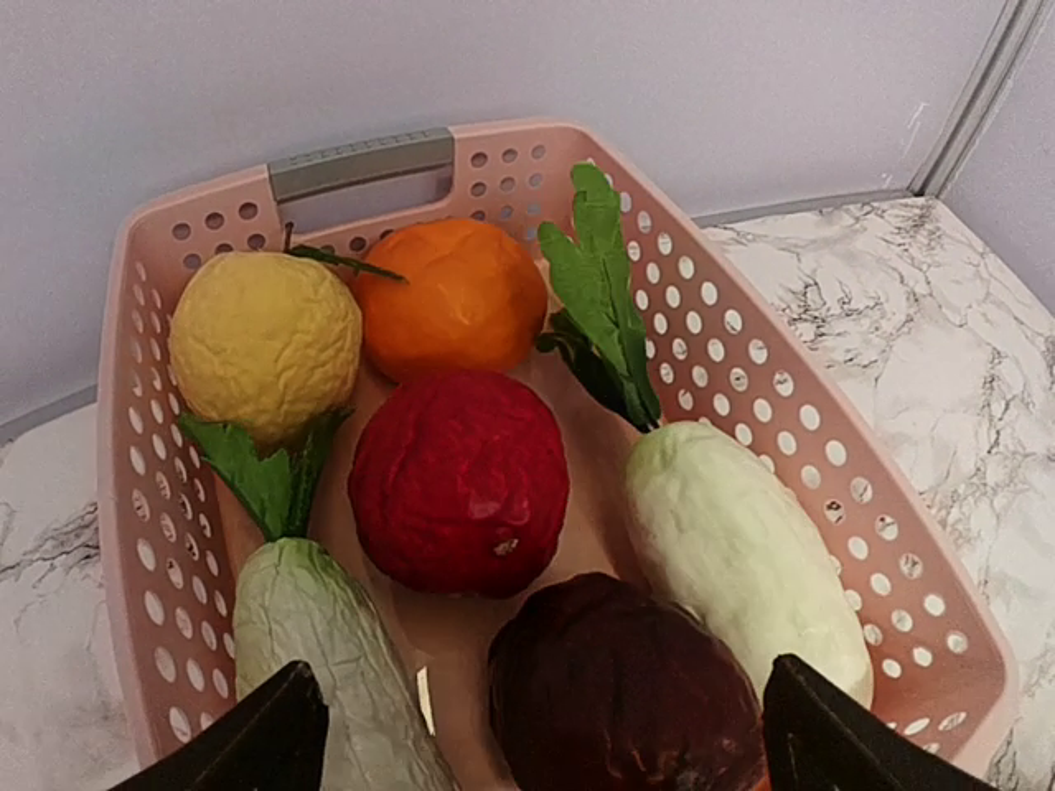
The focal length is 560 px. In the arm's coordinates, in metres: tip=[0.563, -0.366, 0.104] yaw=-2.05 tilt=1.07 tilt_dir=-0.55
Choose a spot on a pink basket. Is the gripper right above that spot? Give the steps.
Pink basket: pixel (731, 366)
Going straight down, the gripper lands at: (524, 712)
Offset right in the image ≈ 0.075 m
Offset up in the image ≈ 0.116 m
Image right, in the arm's axes = (cos(yaw), sin(yaw)) = (cos(-2.05), sin(-2.05)) = (-0.461, -0.887)
Image up, in the arm's axes = (-sin(yaw), cos(yaw)) = (0.887, -0.461)
Move = offset right × image right + offset up × image up = 0.075 × (-0.461, -0.887) + 0.116 × (0.887, -0.461) = (0.068, -0.120) m
Target = tip + move = (0.563, -0.366) + (0.068, -0.120) = (0.631, -0.486) m
Distance to move = √(0.068² + (-0.120)²) = 0.138 m
Lined up (within 0.02 m)? 0.138 ≥ 0.02, so no
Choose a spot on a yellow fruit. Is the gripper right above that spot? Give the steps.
Yellow fruit: pixel (266, 338)
Going straight down, the gripper lands at: (524, 712)
Offset right in the image ≈ -0.084 m
Offset up in the image ≈ 0.099 m
Image right, in the arm's axes = (cos(yaw), sin(yaw)) = (cos(-2.05), sin(-2.05)) = (-0.461, -0.887)
Image up, in the arm's axes = (-sin(yaw), cos(yaw)) = (0.887, -0.461)
Move = offset right × image right + offset up × image up = -0.084 × (-0.461, -0.887) + 0.099 × (0.887, -0.461) = (0.127, 0.029) m
Target = tip + move = (0.563, -0.366) + (0.127, 0.029) = (0.690, -0.337) m
Distance to move = √(0.127² + 0.029²) = 0.130 m
Lined up (within 0.02 m)? 0.130 ≥ 0.02, so no
